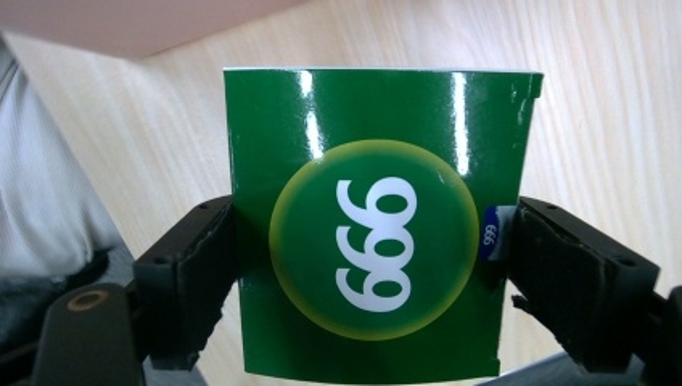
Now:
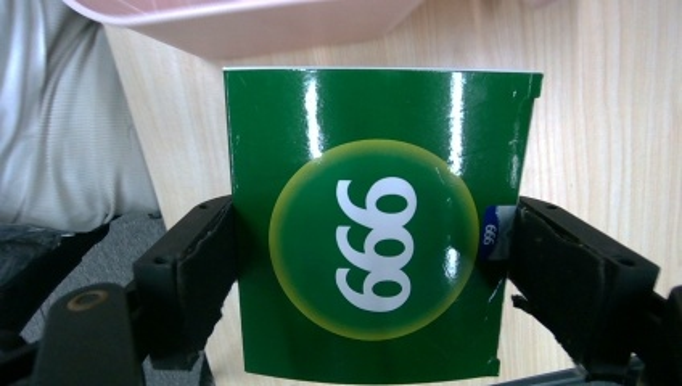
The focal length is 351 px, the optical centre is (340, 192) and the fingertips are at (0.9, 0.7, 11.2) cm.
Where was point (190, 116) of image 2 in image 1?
[130, 128]
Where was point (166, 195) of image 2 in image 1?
[124, 220]
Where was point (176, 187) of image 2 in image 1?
[132, 210]
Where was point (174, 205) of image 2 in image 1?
[135, 229]
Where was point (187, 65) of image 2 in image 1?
[112, 70]
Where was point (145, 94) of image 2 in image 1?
[73, 111]
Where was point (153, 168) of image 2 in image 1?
[103, 193]
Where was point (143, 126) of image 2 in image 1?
[81, 148]
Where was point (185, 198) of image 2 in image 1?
[145, 220]
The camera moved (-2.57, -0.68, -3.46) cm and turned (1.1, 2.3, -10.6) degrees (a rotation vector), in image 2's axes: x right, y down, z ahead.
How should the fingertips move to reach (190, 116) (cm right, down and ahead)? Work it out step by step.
Same point in image 1: (130, 128)
Lens distortion: small
With the camera's turn undone = (130, 128) rotated by (-1.1, -2.3, 10.6) degrees = (127, 94)
Disparity in x = 127 - 190 = -63 px
Pixels from centre = 127 - 340 = -213 px
Depth = (focal length * move right - pixels from centre * move ahead) / disparity = (351 * (-2.57) - (-213) * (-3.46)) / (-63) = (-902.07 - 736.98) / (-63) = -1639.05 / (-63) = 26.0 cm
Right of the camera = (x - centre x) * depth / focal length = (190 - 340) * 26.0 / 351 = -11.1 cm
Down from the camera = (y - centre y) * depth / focal length = (116 - 192) * 26.0 / 351 = -5.6 cm
Offset = (right, down, depth) - fingertips = (-11.1, -5.6, 26.0) - (0.9, 0.7, 11.2) = (-12.0, -6.3, 14.8) cm
Would the fingertips close on that exact spot? no
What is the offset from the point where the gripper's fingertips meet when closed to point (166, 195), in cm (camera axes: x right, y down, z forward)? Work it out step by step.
Same point in image 1: (124, 220)
Lens distortion: small
With the camera's turn undone = (124, 220) rotated by (-1.1, -2.3, 10.6) degrees = (102, 185)
Disparity in x = 102 - 166 = -64 px
Pixels from centre = 102 - 340 = -238 px
Depth = (focal length * move right - pixels from centre * move ahead) / disparity = (351 * (-2.57) - (-238) * (-3.46)) / (-64) = (-902.07 - 823.48) / (-64) = -1725.55 / (-64) = 27.0 cm
Right of the camera = (x - centre x) * depth / focal length = (166 - 340) * 27.0 / 351 = -13.4 cm
Down from the camera = (y - centre y) * depth / focal length = (195 - 192) * 27.0 / 351 = 0.2 cm
Offset = (right, down, depth) - fingertips = (-13.4, 0.2, 27.0) - (0.9, 0.7, 11.2) = (-14.3, -0.5, 15.8) cm
Would the fingertips close on that exact spot? no
